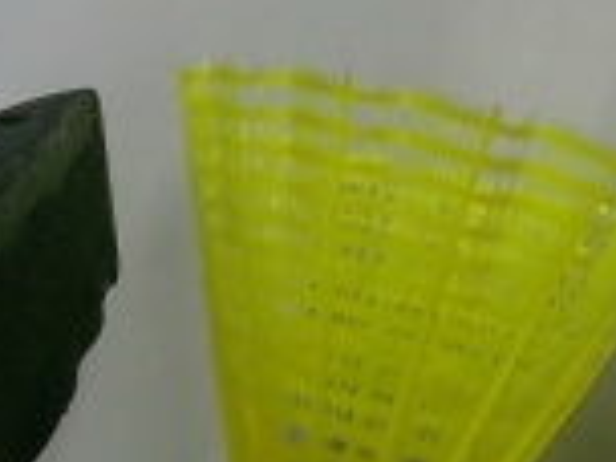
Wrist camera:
1. distance camera the shuttlecock located at (407, 362)
A) 47 mm B) 23 mm C) 96 mm
C
2. distance camera pixel (399, 10)
A) 76 mm B) 150 mm
B
3. distance camera pixel (447, 123)
A) 287 mm B) 588 mm C) 140 mm
C
4. distance camera pixel (545, 18)
A) 615 mm B) 298 mm C) 144 mm D) 1269 mm
C
5. distance camera pixel (577, 26)
A) 246 mm B) 143 mm
B
6. distance camera pixel (305, 70)
A) 77 mm B) 149 mm
B
7. From this vantage point, how far off is pixel (14, 322)?
A) 80 mm B) 13 mm C) 23 mm D) 43 mm
A
